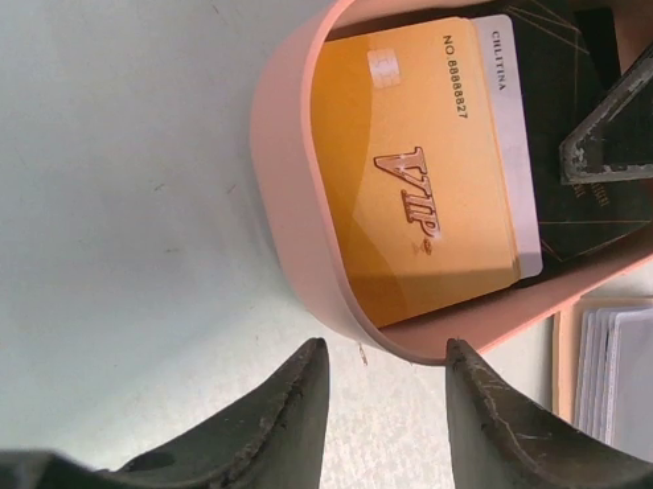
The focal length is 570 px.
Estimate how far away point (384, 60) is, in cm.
16.6
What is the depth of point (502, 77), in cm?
18.1
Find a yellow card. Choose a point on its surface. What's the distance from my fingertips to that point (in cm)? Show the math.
Where the fingertips would meet: pixel (385, 350), depth ≈ 14.9 cm
Yellow card: pixel (402, 122), depth ≈ 17.1 cm
Ahead = object depth - fingertip depth = 17.1 - 14.9 = 2.2 cm
Right of the fingertips ≈ 0.5 cm
Down from the fingertips ≈ -6.6 cm
Distance = √(ahead² + right² + down²) = √(2.2² + 0.5² + (-6.6)²) = 7.0 cm
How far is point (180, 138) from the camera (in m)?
0.15
